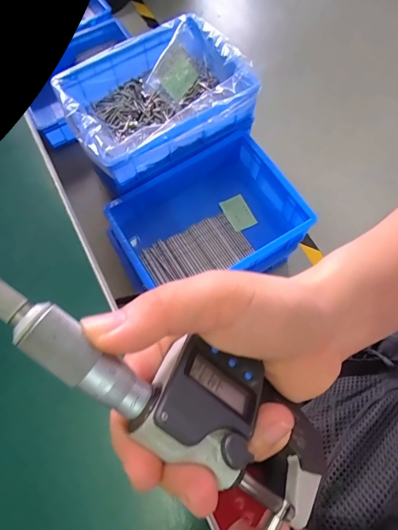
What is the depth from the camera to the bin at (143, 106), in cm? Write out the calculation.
Edges: (78, 142), (245, 57)
True size across the view ≈ 44.9 cm
Apparent size = √((245 - 78)² + (142 - 57)²) = 187 px
Focal length ≈ 370 px
Depth = focal length × true size / apparent size = 370 × 44.9 / 187 = 88.8 cm
